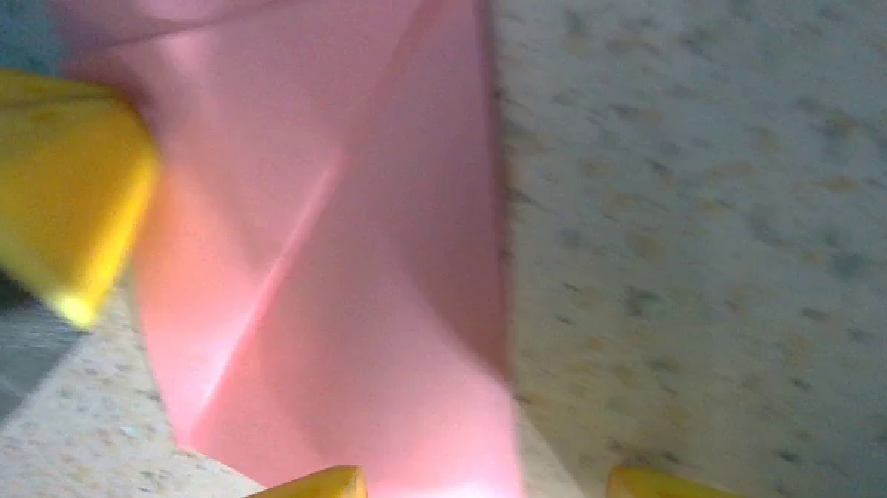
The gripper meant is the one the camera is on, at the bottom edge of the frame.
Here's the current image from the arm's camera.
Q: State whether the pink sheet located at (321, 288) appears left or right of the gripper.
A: left
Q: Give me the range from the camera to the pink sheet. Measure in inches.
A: 4.3
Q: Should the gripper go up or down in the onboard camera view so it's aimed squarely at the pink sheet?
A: up
